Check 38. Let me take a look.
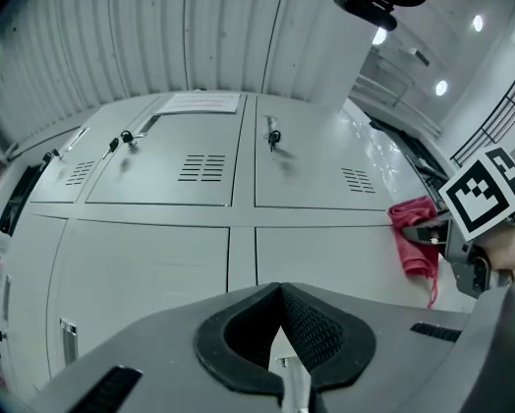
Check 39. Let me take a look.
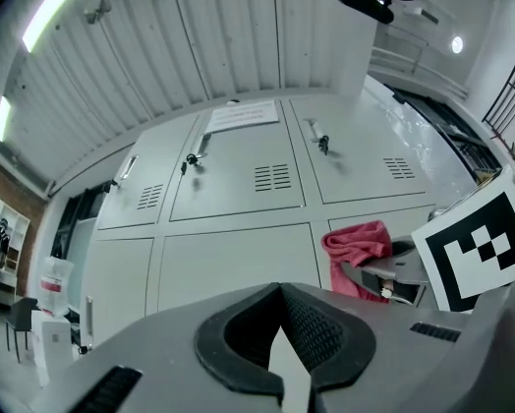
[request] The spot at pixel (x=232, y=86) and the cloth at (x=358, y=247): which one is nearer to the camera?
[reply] the cloth at (x=358, y=247)
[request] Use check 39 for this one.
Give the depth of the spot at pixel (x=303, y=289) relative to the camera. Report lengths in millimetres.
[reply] approx. 90 millimetres
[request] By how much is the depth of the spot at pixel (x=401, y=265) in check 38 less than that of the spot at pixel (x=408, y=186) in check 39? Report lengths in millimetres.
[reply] 50 millimetres
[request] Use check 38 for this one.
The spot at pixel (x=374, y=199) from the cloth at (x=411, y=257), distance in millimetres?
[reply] approx. 124 millimetres
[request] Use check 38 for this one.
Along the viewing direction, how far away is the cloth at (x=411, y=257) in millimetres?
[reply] approx. 151 millimetres
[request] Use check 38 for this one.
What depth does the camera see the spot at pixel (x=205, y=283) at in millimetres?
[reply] approx. 143 millimetres
